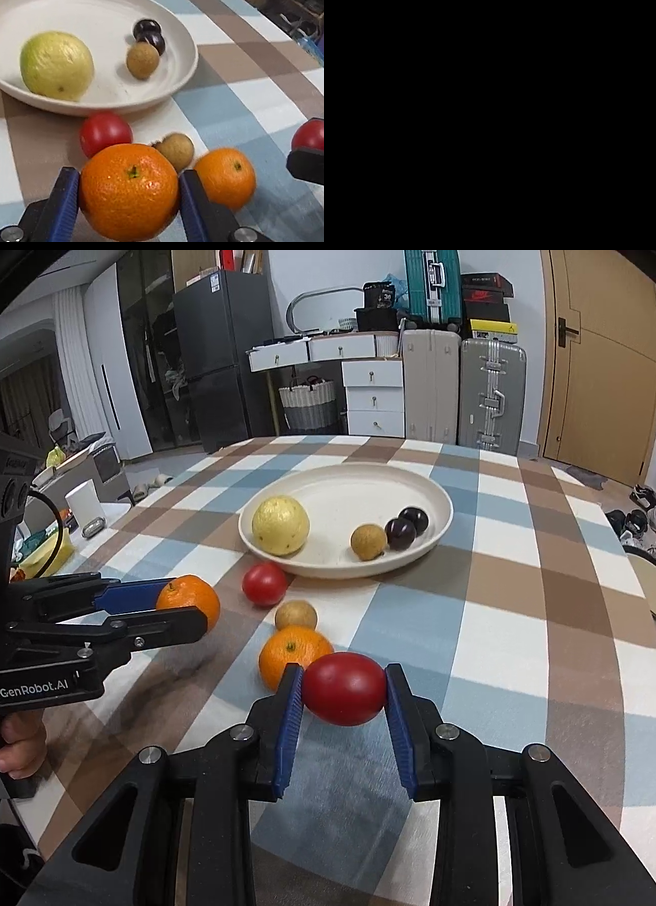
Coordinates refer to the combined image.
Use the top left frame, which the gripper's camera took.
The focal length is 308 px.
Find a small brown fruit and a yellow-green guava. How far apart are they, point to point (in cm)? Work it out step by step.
Small brown fruit: pixel (177, 150), depth ≈ 21.6 cm
Yellow-green guava: pixel (57, 64), depth ≈ 22.0 cm
Gap across the image ≈ 10.6 cm
Depth gap = 22.0 − 21.6 = 0.4 cm
Distance = √(gap across the image² + depth gap²) = √(10.6² + 0.4²) = 10.6 cm
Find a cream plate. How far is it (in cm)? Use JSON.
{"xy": [82, 6], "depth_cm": 38.2}
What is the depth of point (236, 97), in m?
0.319
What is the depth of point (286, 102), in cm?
33.4
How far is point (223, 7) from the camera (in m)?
0.508
